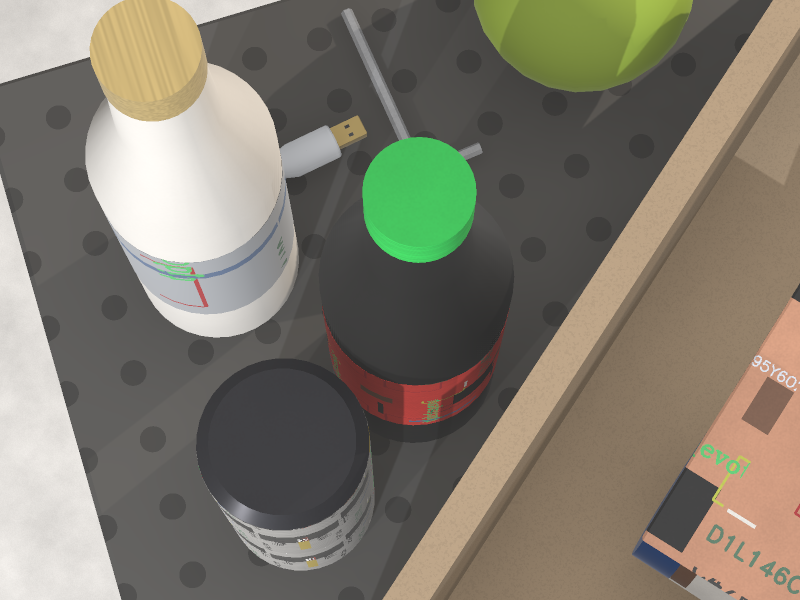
How much farther the hex key at <382, 85> is than the bottle at <189, 173> from the camera: 182 millimetres.
The estimated depth of the can at <289, 462> from the camera is 622 millimetres.
Comparing the point at <492, 348> with the point at <691, 120>, the nearer to the camera is the point at <492, 348>.
Between the point at <727, 107> and the point at <438, 87>, the nearer to the camera turns out to be the point at <727, 107>.
